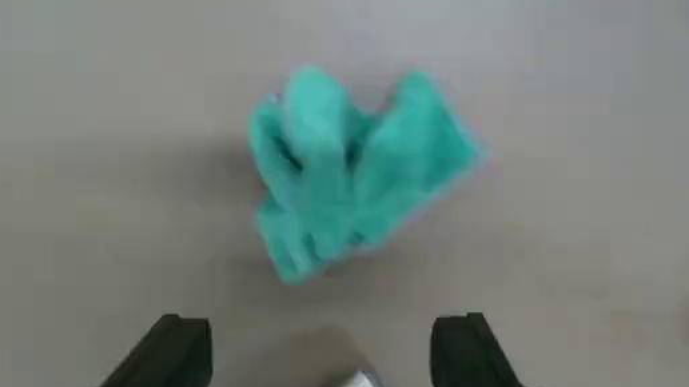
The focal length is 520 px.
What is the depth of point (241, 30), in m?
0.307
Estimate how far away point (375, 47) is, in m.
0.308
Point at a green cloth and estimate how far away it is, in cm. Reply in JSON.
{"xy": [346, 171], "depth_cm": 27.3}
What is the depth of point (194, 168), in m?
0.322
